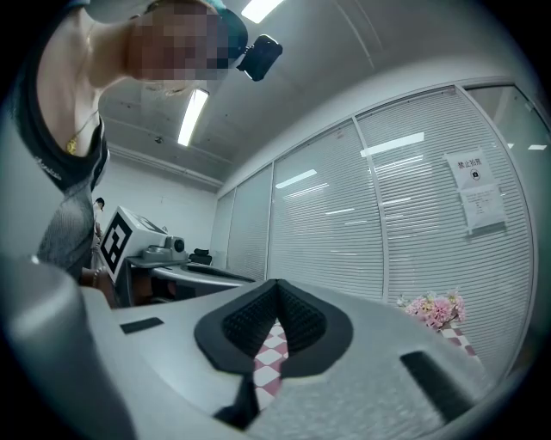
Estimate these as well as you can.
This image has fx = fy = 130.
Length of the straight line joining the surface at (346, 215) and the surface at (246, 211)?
1.45 meters.
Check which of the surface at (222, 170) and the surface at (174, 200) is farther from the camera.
The surface at (222, 170).
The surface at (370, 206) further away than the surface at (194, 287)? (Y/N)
Y.
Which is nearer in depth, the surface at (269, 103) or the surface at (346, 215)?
The surface at (346, 215).
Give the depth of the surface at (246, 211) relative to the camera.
1.96 meters.
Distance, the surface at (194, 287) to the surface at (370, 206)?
0.99 meters.
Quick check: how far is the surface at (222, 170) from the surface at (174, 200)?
1.55 meters.
